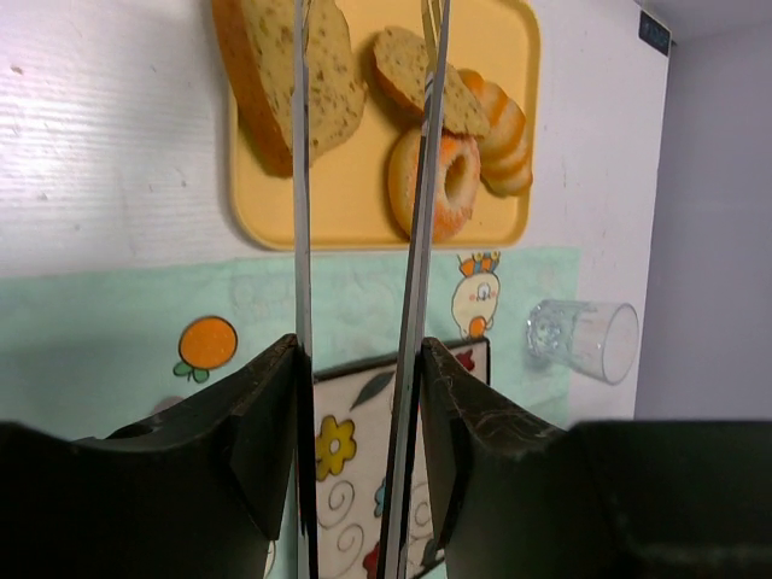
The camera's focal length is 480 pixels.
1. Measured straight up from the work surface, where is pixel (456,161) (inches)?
Approximately 1.2in.
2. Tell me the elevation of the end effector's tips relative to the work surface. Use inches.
Approximately 6.4in.
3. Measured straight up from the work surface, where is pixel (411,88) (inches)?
Approximately 1.4in.
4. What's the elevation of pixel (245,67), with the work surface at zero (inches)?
Approximately 1.2in.
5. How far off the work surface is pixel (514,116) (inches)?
Approximately 1.6in.
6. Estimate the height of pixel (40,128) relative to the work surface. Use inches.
Approximately 0.0in.
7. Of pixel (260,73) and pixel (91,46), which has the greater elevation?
Pixel (260,73).
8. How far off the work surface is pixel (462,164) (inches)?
Approximately 1.3in.
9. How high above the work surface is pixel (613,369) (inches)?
Approximately 3.2in.
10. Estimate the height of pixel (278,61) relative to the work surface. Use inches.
Approximately 1.5in.
